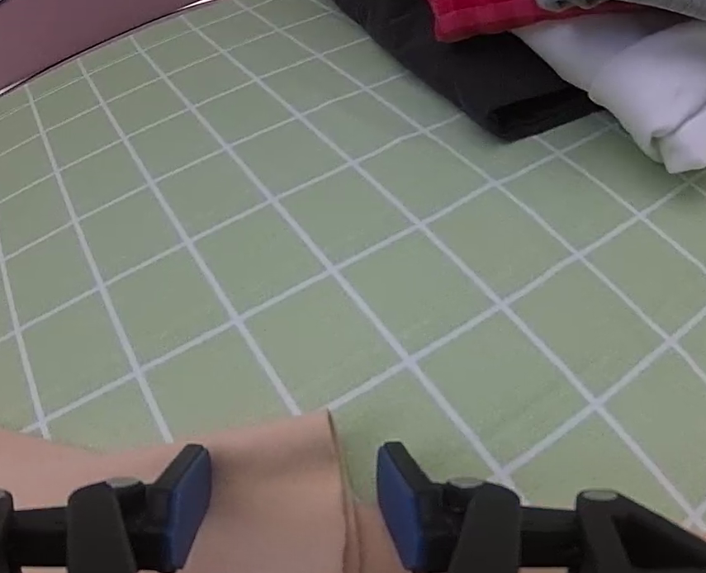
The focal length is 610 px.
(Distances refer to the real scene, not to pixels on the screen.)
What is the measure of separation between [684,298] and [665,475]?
0.229 ft

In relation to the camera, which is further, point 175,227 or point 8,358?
point 175,227

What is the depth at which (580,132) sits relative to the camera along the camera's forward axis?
0.260 m

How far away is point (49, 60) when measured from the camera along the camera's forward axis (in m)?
0.361

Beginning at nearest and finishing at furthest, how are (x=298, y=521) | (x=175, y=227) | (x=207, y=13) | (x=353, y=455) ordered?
(x=298, y=521)
(x=353, y=455)
(x=175, y=227)
(x=207, y=13)

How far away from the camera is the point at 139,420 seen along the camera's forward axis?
0.184 m

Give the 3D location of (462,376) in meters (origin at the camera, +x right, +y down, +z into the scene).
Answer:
(0.034, 0.027, 0.186)

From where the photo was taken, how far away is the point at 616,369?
0.598ft

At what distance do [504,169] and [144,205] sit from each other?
0.153 metres

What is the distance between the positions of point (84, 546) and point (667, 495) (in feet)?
0.506

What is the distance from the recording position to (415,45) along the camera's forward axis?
0.280 metres

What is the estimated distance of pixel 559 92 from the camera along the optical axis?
10.25 inches

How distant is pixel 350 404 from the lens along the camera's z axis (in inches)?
7.21

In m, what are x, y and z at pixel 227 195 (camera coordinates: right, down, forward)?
(-0.052, -0.038, 0.251)

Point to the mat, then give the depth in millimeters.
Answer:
(366, 243), 225 millimeters

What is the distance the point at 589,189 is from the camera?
0.236 meters

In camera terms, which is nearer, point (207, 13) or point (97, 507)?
point (97, 507)

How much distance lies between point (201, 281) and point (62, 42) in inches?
10.18
